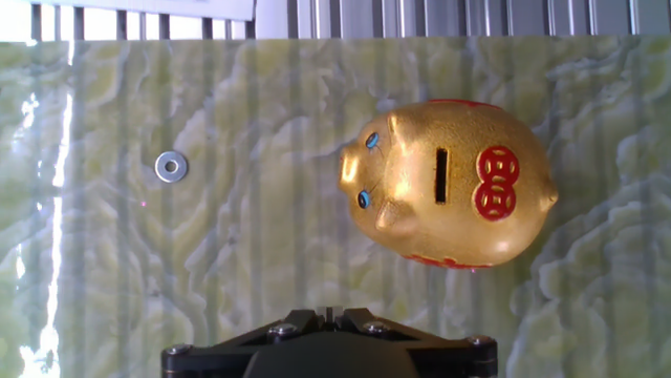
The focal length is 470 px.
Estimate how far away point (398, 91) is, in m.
0.442
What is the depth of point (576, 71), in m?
0.446
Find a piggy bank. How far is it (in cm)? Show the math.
Pixel: (446, 184)
Opposite edges: (339, 184), (554, 184)
Size in the image = 554 − 339 = 215 px
Actual size ≈ 15.6 cm
Depth = focal length × actual size ÷ size in the image = 470 × 15.6 ÷ 215 = 34.1 cm
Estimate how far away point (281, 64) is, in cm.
44.3
